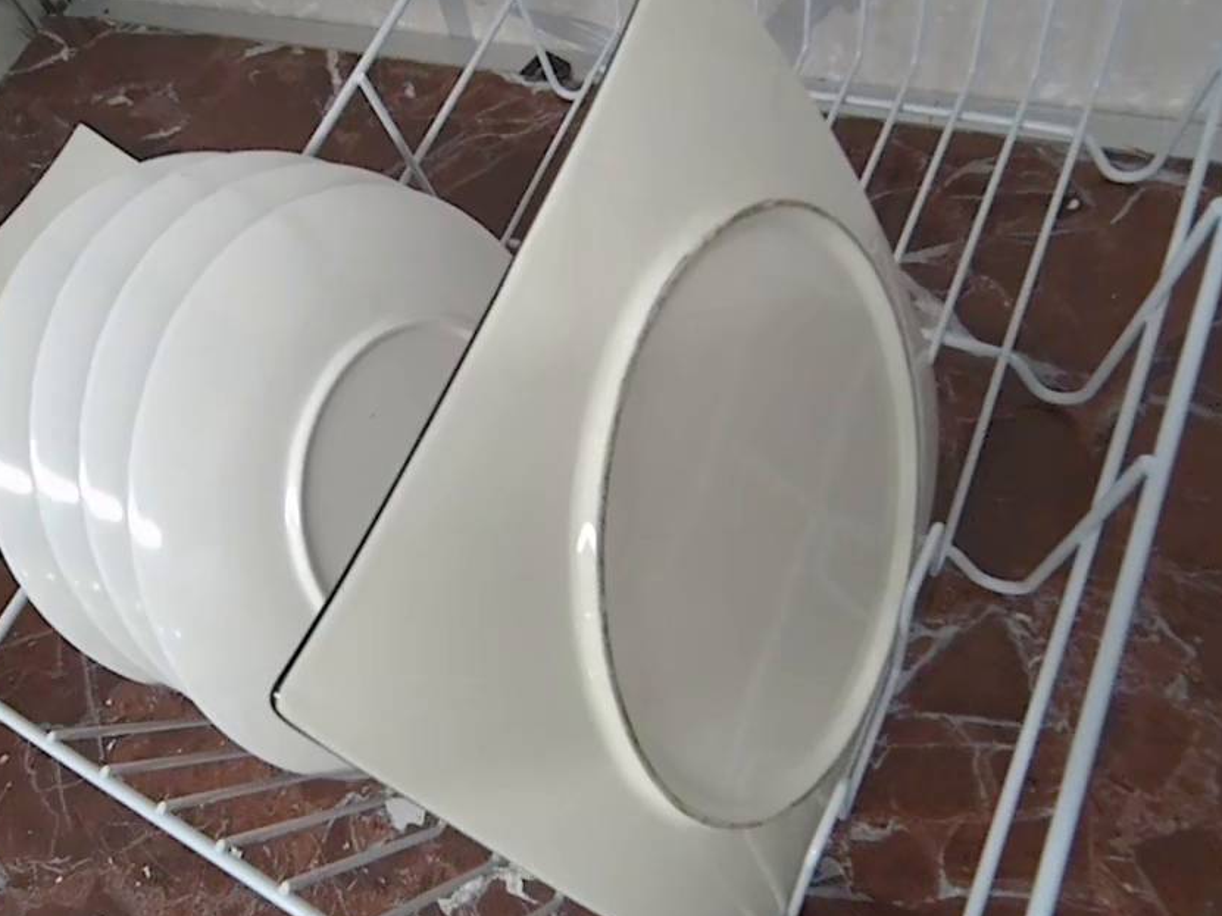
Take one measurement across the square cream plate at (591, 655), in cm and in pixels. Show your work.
Actual size: about 20.8 cm
Edge pixels: (502, 855), (852, 170)
Apparent size = sqrt((852 - 502)^2 + (855 - 170)^2) = 769 px
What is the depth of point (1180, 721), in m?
0.338
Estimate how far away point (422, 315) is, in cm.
34.2
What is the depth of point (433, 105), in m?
0.591
